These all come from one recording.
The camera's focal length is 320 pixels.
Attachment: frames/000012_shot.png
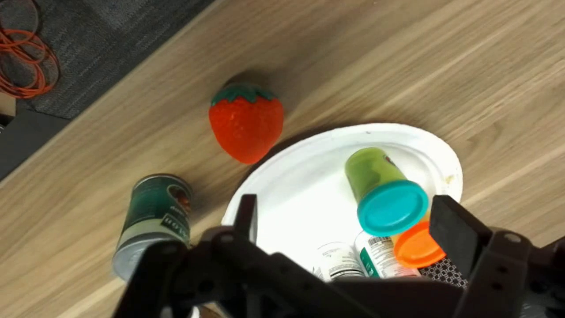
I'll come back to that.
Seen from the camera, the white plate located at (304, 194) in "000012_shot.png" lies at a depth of 27.6 centimetres.
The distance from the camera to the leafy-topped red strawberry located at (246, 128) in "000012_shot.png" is 18.6 centimetres.
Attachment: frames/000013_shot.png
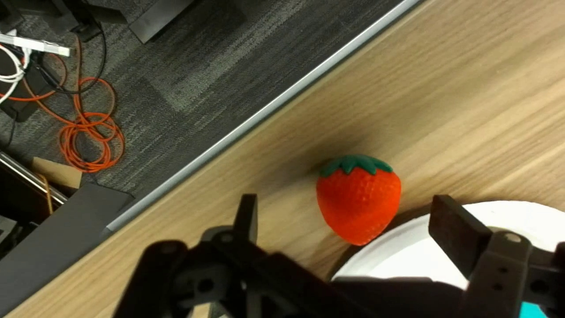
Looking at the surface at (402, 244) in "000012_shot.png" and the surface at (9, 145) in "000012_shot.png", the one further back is the surface at (9, 145) in "000012_shot.png".
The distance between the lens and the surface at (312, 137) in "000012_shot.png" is 22.2 centimetres.
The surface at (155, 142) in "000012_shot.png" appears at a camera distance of 22.5 centimetres.
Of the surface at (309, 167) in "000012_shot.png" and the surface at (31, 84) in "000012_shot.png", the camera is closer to the surface at (309, 167) in "000012_shot.png".
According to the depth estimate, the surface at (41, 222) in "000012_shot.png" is 24.5 centimetres from the camera.
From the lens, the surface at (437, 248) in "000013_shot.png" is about 22.4 centimetres away.
